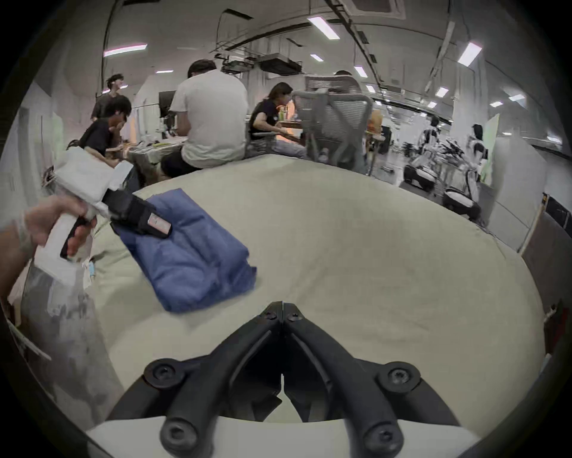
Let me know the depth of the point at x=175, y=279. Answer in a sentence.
It's roughly 0.195 m from the lens.
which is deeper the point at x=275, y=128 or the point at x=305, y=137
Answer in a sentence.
I'd go with the point at x=275, y=128.
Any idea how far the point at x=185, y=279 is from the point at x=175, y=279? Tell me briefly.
roughly 0.016 m
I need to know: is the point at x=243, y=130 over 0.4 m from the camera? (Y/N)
Y
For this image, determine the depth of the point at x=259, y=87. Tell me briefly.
Depth: 5.562 m.
